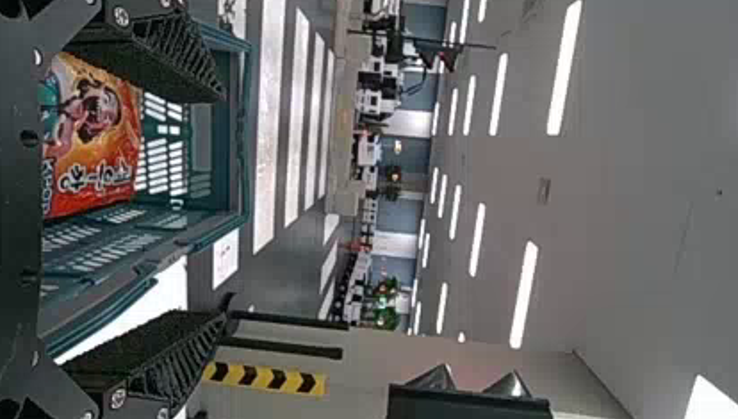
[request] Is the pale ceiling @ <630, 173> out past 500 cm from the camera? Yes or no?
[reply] no
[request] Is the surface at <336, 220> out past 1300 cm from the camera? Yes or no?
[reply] no
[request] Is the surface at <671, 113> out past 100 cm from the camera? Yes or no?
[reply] yes
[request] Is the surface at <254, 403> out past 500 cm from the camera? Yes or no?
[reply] no
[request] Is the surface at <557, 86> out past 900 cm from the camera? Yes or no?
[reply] no
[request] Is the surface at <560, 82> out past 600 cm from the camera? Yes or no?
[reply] no
